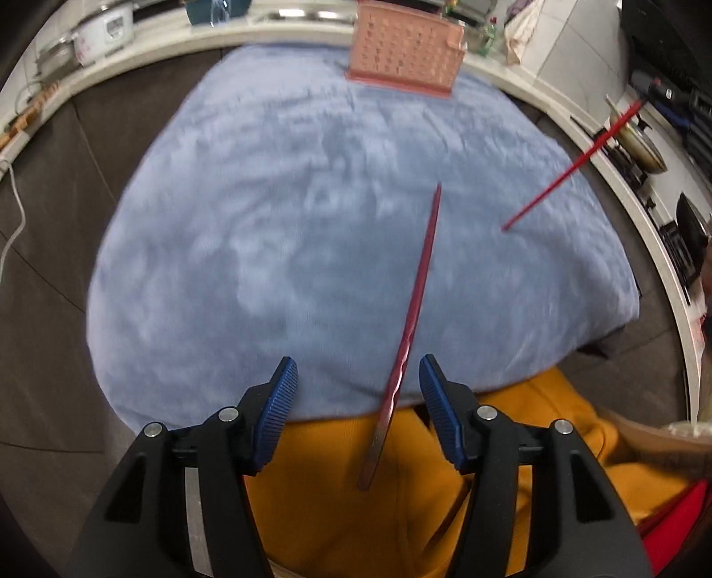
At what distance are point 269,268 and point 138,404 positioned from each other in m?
0.12

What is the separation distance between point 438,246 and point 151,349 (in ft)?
0.69

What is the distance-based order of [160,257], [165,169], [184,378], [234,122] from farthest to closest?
[234,122] → [165,169] → [160,257] → [184,378]

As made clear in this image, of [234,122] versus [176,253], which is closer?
[176,253]

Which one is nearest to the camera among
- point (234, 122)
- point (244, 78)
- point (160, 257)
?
point (160, 257)

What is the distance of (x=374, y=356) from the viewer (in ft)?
0.51

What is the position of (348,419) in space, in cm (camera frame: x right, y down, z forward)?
(-0.5, 7.7, 14.9)

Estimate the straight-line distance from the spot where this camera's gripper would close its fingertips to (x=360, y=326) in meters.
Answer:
0.03

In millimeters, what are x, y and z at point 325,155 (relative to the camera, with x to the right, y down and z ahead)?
(-28, -119, 223)

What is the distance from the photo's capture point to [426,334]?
0.17 metres

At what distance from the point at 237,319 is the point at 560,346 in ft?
0.85

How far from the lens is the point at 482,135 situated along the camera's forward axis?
0.32 meters

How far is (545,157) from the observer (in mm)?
348

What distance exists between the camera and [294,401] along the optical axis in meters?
0.14

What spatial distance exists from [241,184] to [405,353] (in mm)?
173

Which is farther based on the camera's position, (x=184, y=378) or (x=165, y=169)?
(x=165, y=169)

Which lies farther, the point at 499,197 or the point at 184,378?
the point at 499,197

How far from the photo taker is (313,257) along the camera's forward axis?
0.576 feet

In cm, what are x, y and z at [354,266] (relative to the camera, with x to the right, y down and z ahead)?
(-0.1, -1.5, 17.8)

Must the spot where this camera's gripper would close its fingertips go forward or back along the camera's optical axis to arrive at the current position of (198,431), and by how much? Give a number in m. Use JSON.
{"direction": "back", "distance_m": 0.061}

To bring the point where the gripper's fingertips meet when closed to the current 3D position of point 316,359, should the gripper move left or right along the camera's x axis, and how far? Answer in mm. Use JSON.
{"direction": "left", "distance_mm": 22}

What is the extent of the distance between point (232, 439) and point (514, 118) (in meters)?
0.64

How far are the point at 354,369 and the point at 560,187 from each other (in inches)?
15.80

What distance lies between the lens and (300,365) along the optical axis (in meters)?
0.14

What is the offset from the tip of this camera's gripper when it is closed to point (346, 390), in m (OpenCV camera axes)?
(-0.005, 0.023, 0.018)

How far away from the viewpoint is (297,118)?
0.813ft

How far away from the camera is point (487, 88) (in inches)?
19.83
